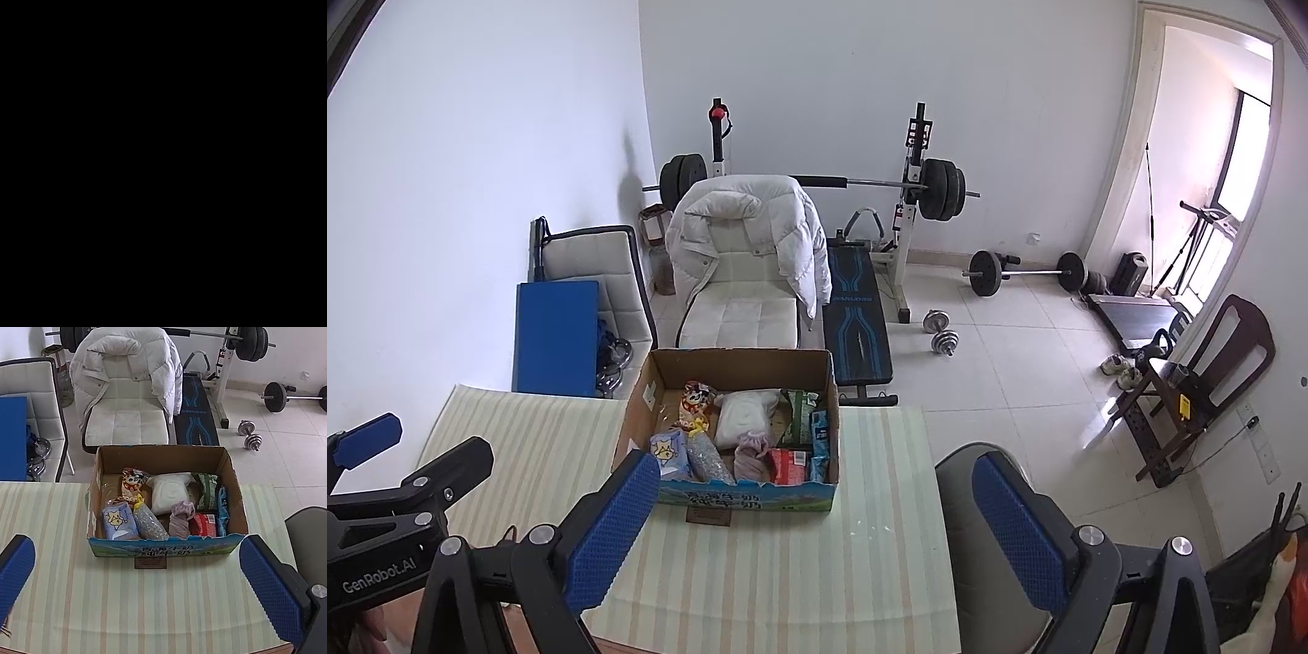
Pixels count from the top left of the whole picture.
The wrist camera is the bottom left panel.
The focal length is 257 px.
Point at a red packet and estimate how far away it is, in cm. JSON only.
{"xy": [204, 524], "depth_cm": 57.0}
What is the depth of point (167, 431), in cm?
126.8
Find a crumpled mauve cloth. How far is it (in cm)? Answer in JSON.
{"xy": [181, 519], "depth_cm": 56.2}
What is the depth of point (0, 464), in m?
0.999
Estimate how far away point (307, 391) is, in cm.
230.5
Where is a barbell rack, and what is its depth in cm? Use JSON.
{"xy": [235, 333], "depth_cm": 165.3}
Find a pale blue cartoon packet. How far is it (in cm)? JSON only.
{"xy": [116, 522], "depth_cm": 57.8}
